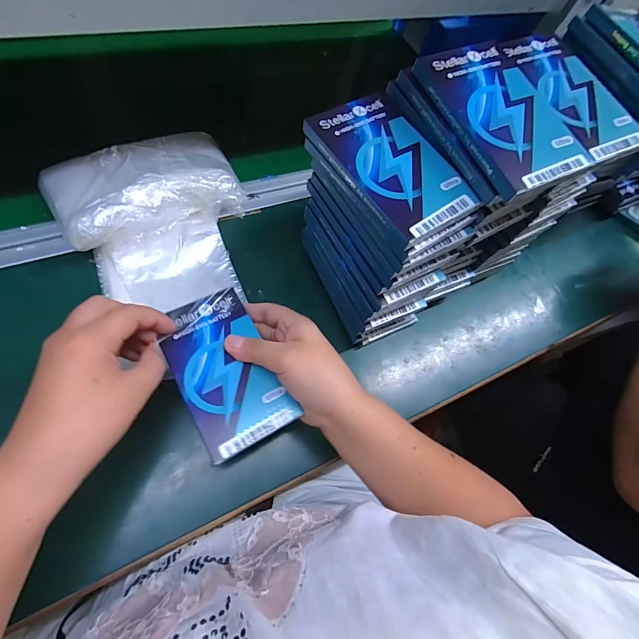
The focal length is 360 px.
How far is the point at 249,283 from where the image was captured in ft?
1.302

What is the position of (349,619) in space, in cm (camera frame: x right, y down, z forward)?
(1.4, 14.5, 17.3)

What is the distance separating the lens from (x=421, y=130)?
0.294 m

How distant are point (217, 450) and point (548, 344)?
416 millimetres

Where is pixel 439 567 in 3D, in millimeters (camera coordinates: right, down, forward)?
(68, 141, 204)

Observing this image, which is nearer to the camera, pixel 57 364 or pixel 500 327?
pixel 57 364

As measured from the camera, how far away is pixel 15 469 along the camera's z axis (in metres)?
0.197

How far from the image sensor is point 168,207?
36.7cm

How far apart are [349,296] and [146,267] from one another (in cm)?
20.5

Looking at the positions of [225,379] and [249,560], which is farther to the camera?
[225,379]

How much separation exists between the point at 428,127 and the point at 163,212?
26.2 cm

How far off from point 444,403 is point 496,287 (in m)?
0.183

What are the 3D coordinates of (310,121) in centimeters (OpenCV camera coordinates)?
(-0.7, -15.6, 28.3)

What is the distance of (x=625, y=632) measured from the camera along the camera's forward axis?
0.475ft

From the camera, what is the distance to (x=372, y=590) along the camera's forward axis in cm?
18.5

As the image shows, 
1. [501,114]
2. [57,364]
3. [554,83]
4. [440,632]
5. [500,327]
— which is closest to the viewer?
[440,632]

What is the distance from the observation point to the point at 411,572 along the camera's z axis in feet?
0.658

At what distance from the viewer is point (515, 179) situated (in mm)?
248

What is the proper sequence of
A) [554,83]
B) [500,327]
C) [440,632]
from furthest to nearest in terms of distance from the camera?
[500,327] > [554,83] > [440,632]

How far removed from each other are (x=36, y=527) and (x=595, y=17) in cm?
63.2

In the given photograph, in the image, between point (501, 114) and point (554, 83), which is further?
point (554, 83)

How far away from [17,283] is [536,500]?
2.364 feet

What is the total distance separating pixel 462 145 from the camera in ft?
0.872
